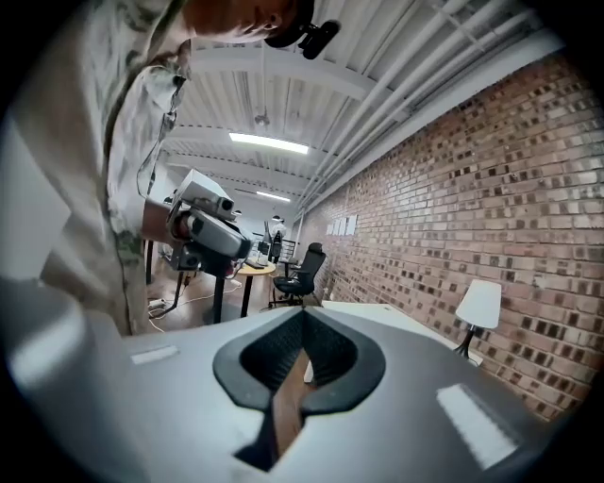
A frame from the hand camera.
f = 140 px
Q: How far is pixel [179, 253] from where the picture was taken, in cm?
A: 15.6 cm
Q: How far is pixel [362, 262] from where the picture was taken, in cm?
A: 146.1 cm
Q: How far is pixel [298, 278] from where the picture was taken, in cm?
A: 200.1 cm
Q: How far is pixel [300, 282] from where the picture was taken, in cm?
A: 196.2 cm
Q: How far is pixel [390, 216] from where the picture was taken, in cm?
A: 118.2 cm
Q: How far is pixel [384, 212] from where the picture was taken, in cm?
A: 127.1 cm
